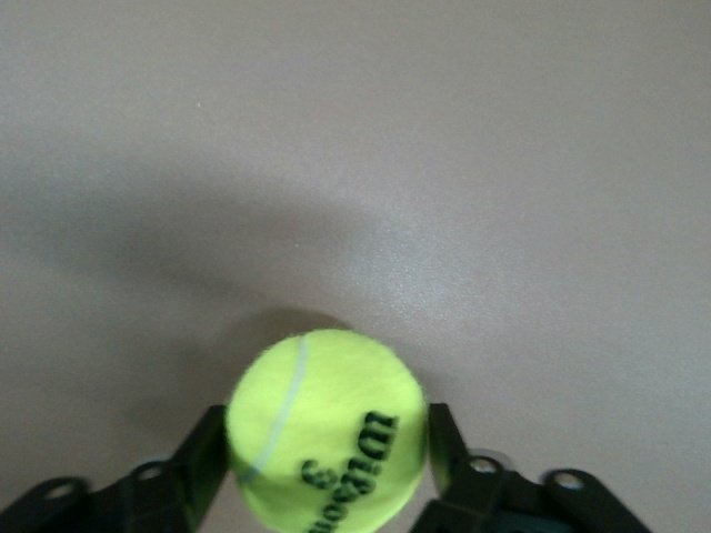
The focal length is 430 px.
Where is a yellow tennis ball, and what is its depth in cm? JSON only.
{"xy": [327, 411], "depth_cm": 12.8}
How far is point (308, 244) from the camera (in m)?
0.176
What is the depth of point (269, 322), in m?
0.175
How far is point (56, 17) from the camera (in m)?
0.162
